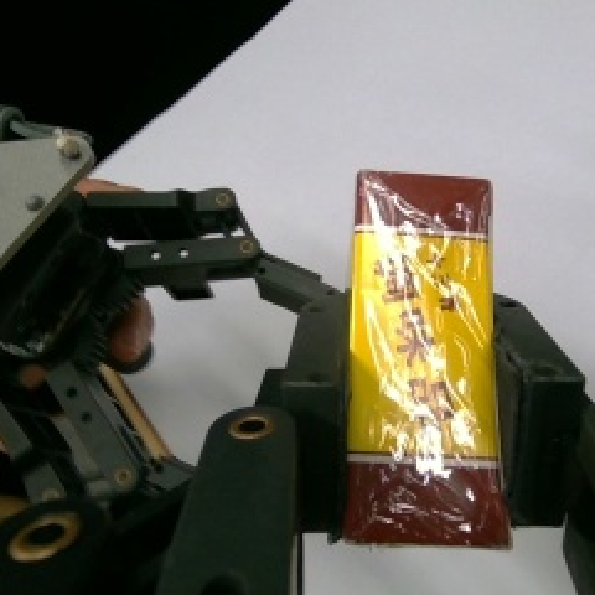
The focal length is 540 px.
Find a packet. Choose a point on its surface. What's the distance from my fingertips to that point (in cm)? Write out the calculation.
Where the fingertips would meet: at (403, 329), depth ≈ 11.2 cm
Packet: at (422, 360), depth ≈ 9.1 cm
Ahead = object depth - fingertip depth = 9.1 - 11.2 = -2.1 cm
Right of the fingertips ≈ 0.2 cm
Down from the fingertips ≈ 0.4 cm
Total distance = √(ahead² + right² + down²) = √((-2.1)² + 0.2² + 0.4²) = 2.1 cm
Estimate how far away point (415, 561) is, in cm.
25.7
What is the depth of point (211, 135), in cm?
52.1
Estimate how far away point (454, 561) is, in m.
0.25
